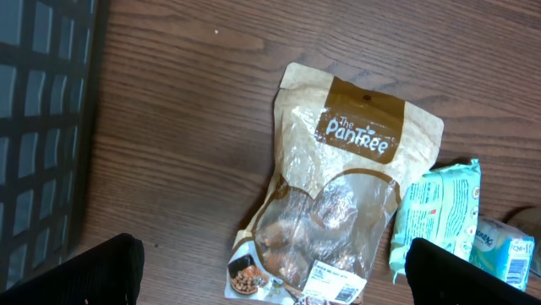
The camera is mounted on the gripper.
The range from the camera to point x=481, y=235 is 26.1 cm.
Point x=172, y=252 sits 27.6 cm from the camera.
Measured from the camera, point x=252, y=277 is 25.6 cm away.
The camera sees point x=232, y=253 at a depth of 25.6 cm.
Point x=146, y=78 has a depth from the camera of 24.9 cm.
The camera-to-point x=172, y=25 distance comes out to 24.4 cm.
